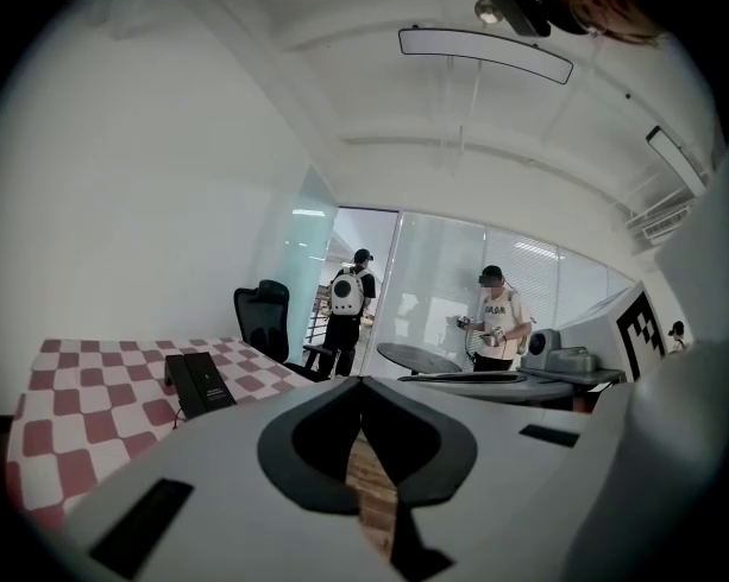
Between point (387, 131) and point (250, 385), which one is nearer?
point (250, 385)

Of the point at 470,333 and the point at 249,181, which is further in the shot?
the point at 470,333

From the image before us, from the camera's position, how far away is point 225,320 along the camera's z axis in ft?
4.03

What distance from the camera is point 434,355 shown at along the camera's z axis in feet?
5.61

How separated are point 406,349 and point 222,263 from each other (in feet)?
5.85

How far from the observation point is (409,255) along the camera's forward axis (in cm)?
216.8

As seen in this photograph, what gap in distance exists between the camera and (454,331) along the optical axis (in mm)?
1962

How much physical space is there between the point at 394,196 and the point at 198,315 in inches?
97.08

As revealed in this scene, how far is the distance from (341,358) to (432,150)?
3.15 meters

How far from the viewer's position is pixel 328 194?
2.14m

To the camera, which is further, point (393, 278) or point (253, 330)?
point (393, 278)

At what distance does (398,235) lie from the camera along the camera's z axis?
2216 millimetres

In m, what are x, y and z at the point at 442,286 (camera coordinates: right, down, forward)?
(0.934, -0.048, 2.042)

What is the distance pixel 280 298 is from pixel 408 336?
58.92 inches

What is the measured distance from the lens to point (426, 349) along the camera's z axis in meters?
2.02

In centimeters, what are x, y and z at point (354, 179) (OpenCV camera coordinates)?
(-13.1, -161.7, 234.8)

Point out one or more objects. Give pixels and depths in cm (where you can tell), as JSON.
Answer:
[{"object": "backpack", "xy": [352, 295]}, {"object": "office chair", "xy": [261, 318], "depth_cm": 117.1}]

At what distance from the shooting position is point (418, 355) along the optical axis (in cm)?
160.2
